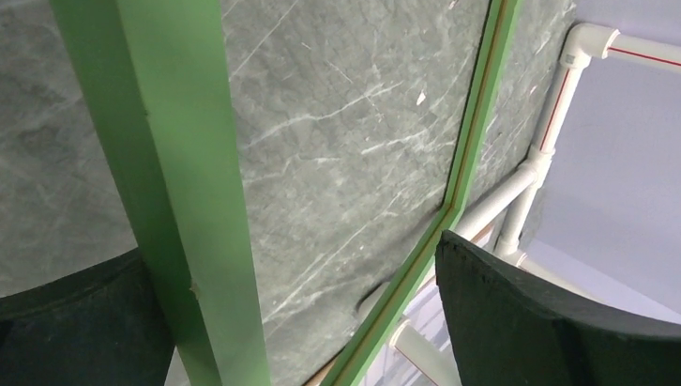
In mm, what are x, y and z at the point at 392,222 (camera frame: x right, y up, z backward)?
(48, -27, -378)

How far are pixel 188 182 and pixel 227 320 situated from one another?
4.8cm

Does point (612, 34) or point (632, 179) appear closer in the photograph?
point (612, 34)

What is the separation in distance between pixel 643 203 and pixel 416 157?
0.55 m

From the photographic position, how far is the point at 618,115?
22.35 inches

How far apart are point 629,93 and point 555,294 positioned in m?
0.57

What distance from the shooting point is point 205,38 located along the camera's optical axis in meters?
0.08

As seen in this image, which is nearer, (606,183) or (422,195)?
(422,195)

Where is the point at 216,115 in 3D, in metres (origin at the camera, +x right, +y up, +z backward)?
(-0.027, 0.017, -0.087)

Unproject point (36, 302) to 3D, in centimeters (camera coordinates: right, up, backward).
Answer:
(-5.9, -2.1, -7.7)

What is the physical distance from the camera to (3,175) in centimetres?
13.8

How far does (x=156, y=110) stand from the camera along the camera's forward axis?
0.07 m

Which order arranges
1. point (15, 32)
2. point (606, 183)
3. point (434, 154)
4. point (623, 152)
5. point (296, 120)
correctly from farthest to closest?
point (606, 183), point (623, 152), point (434, 154), point (296, 120), point (15, 32)

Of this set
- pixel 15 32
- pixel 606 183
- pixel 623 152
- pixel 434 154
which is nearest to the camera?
pixel 15 32

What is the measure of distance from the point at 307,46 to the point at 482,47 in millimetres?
198

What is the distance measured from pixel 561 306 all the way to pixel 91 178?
0.17m

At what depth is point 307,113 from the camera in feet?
0.76

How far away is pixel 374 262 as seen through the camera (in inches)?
15.42

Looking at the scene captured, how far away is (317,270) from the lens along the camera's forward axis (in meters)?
0.32

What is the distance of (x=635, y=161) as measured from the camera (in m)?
0.61

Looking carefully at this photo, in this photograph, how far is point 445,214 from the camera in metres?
0.45

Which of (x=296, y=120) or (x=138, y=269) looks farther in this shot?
(x=296, y=120)

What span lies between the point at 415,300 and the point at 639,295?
0.70 m
